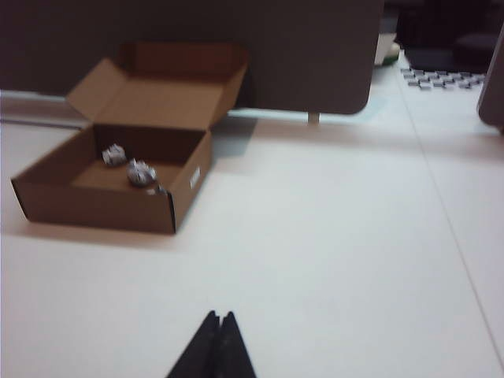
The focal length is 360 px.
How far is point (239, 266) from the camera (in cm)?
40.1
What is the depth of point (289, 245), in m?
0.430
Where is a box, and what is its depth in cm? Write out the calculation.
Pixel: (153, 102)
Edge pixels: (68, 97), (207, 171)
Size in the image = sqrt((207 - 68)^2 + (171 - 97)^2) = 157 px
True size ≈ 26.5 cm
Depth = focal length * true size / size in the image = 360 * 26.5 / 157 = 60.8 cm
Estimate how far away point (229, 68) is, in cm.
68.8
